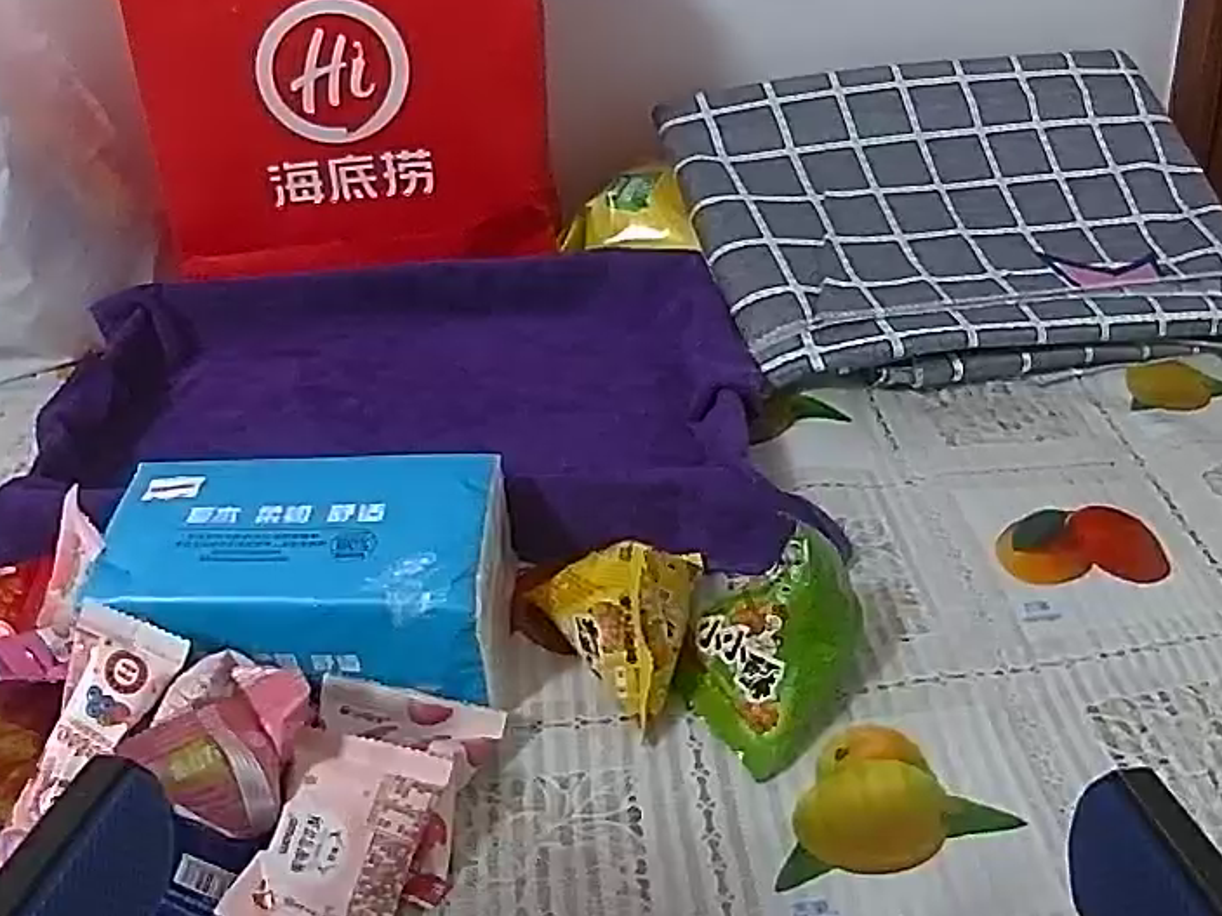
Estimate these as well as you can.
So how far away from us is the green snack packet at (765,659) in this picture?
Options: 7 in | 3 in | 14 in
14 in
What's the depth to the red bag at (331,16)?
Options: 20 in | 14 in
20 in
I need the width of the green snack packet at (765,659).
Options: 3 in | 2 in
3 in
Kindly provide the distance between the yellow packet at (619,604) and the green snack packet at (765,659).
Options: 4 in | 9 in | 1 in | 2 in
2 in
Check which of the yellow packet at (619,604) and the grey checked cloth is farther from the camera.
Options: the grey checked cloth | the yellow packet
the grey checked cloth
